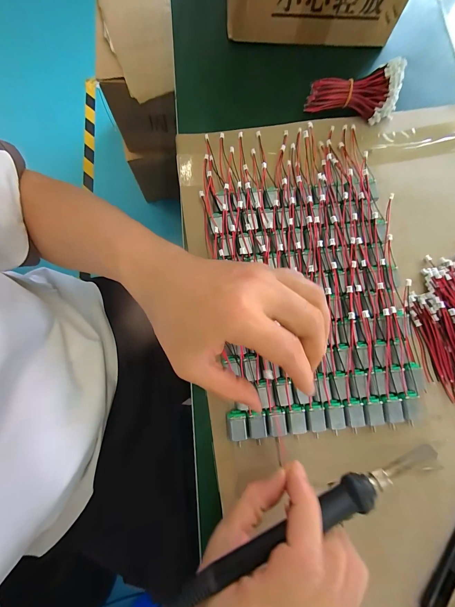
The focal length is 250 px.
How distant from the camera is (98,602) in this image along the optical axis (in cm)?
74.9

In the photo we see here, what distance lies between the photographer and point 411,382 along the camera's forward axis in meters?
0.260

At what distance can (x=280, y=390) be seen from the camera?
0.837 ft

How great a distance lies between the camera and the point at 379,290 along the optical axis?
274 mm

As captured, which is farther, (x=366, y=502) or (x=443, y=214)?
(x=443, y=214)

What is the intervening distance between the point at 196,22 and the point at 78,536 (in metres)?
0.853

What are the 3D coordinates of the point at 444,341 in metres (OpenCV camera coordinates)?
(0.236, 0.041, 0.276)

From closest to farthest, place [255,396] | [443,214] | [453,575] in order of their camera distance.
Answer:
1. [255,396]
2. [453,575]
3. [443,214]

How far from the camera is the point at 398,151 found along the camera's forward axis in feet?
1.073

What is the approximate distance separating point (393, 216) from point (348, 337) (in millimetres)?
165

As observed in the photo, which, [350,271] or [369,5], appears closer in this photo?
[350,271]

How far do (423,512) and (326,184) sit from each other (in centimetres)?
35.2

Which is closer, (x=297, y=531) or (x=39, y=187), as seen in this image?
(x=297, y=531)

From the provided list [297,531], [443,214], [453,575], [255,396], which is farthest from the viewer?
[443,214]

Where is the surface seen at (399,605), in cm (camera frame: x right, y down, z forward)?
(15.9, 27.7, 23.4)

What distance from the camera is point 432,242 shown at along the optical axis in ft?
0.996

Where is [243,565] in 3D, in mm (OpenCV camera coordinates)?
(10, 157, 152)

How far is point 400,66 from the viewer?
0.284m

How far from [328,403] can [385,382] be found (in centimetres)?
6.3

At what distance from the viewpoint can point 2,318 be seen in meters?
0.225

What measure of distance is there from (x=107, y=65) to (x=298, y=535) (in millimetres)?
1028

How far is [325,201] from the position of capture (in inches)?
11.45

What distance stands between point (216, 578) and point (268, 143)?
409 mm
